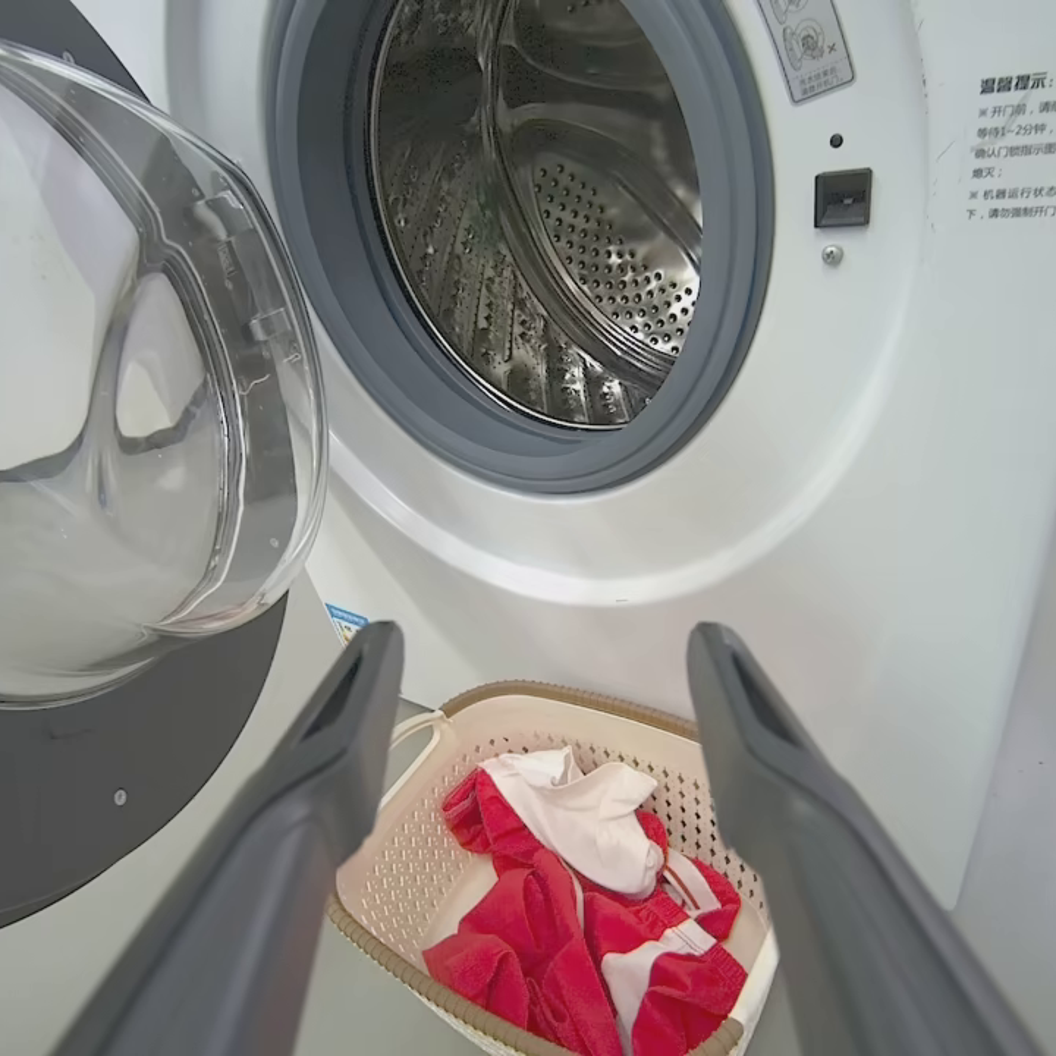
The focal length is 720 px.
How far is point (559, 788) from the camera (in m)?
0.497
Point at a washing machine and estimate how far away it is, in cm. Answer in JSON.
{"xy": [701, 361], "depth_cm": 36.1}
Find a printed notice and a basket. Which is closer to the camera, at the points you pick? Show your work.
Printed notice: pixel (1021, 134), depth ≈ 23.4 cm
Basket: pixel (512, 716), depth ≈ 56.6 cm
Compare the depths: 23.4 < 56.6
Closer to the camera: printed notice
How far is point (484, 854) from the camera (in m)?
0.562
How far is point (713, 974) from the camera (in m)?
0.395
